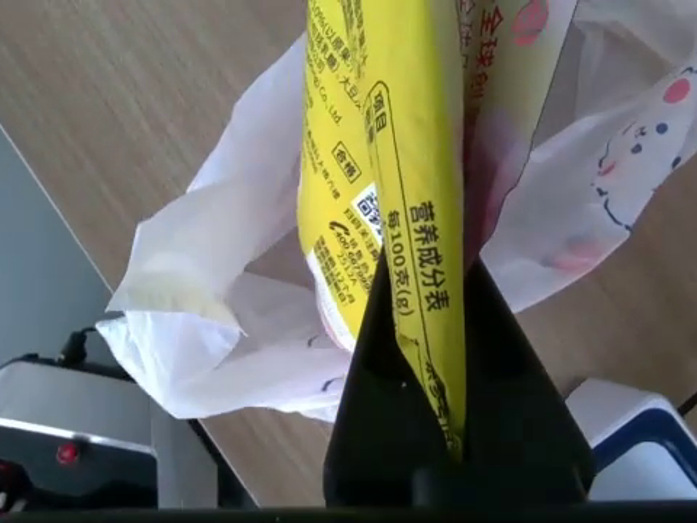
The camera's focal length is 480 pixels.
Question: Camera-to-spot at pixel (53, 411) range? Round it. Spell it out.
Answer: seventy-eight centimetres

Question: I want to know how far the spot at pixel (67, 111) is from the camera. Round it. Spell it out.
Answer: twenty-six centimetres

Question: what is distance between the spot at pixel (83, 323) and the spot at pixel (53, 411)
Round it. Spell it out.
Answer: fifteen centimetres

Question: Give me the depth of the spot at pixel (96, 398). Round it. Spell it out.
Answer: seventy-nine centimetres

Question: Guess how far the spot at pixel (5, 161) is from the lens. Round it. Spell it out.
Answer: eighty-six centimetres

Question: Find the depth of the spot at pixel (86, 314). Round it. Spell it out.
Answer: eighty-four centimetres

